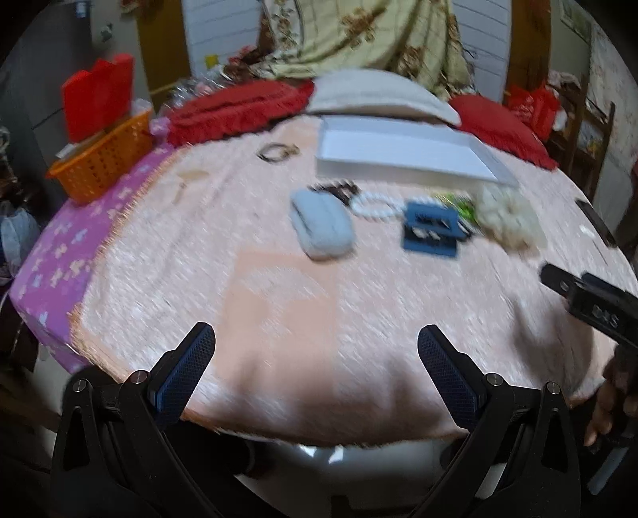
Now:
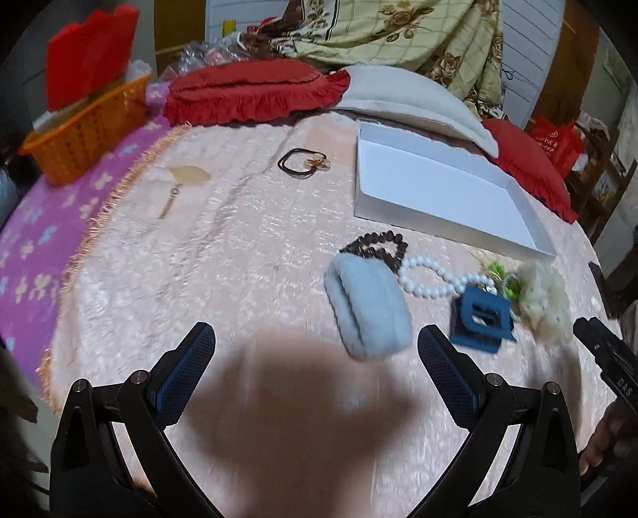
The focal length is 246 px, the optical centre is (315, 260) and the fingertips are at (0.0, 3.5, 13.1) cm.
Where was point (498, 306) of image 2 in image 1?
[444, 214]
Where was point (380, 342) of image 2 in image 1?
[323, 236]
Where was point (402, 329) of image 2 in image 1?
[342, 228]
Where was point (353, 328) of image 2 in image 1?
[307, 236]
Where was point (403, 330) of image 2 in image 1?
[343, 229]
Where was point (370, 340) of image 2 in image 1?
[317, 238]
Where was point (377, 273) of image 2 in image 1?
[322, 197]
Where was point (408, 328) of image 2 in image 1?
[349, 229]
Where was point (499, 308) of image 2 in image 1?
[446, 216]
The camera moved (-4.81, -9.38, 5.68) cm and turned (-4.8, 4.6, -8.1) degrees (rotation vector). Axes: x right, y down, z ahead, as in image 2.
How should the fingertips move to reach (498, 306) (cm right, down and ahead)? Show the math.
Same point in image 1: (444, 214)
Lens distortion: too large to triangulate
Depth ≈ 18.3 cm
Right of the camera ≈ 17.3 cm
Down from the camera ≈ 4.3 cm
Offset = (right, down, depth) − fingertips = (17.3, 4.3, 18.3) − (0.0, 3.5, 13.1) = (17.3, 0.8, 5.2) cm
Would the fingertips close on that exact spot? no
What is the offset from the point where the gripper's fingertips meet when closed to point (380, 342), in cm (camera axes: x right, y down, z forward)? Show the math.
Same point in image 1: (323, 236)
Lens distortion: small
With the camera's turn undone = (323, 236) rotated by (4.8, -4.6, 8.1) degrees = (308, 215)
Disparity in y = 215 − 342 = -127 px
Pixels from centre = 215 − 260 = -45 px
Depth = (focal length × move down − pixels from centre × move ahead) / disparity = (246 × (-9.38) − (-45) × 5.68) / (-127) = (-2307.48 − (-255.6)) / (-127) = -2051.88 / (-127) = 16.2 cm
Right of the camera ≈ 4.5 cm
Down from the camera ≈ 5.7 cm
Offset = (right, down, depth) − fingertips = (4.5, 5.7, 16.2) − (0.0, 3.5, 13.1) = (4.5, 2.2, 3.1) cm
Would the fingertips close on that exact spot? no
